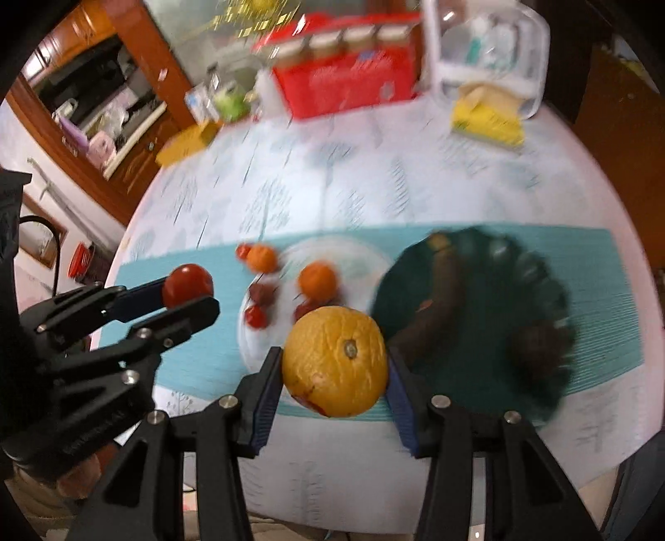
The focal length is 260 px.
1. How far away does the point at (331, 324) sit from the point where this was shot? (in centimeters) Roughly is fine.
Somewhere near 10 cm.
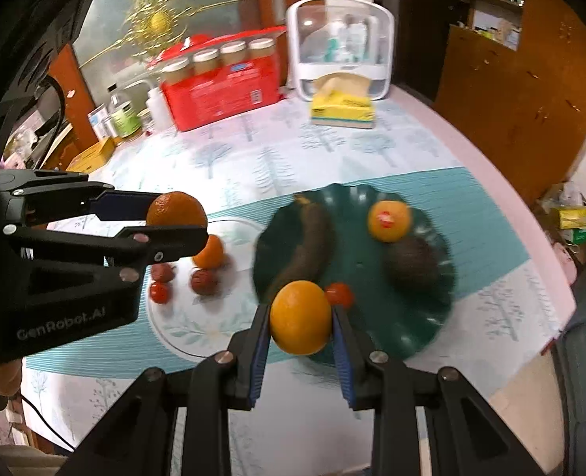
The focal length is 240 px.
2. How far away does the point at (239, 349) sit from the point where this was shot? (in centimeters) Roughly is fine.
Somewhere near 9 cm.
